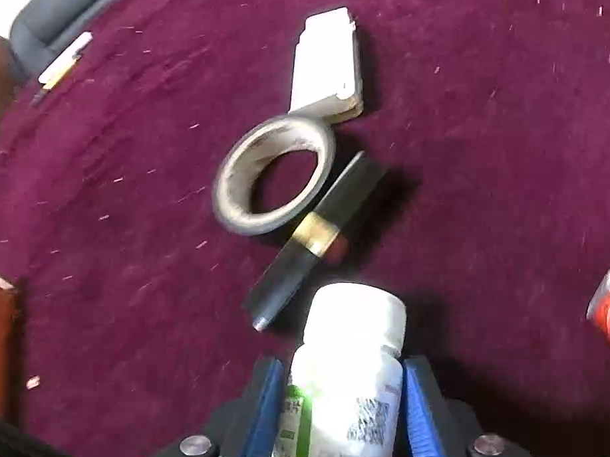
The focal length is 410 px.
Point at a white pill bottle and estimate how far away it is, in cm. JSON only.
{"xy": [346, 374], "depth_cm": 10.6}
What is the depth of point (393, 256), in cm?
14.9
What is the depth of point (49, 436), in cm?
19.9
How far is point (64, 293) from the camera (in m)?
0.23
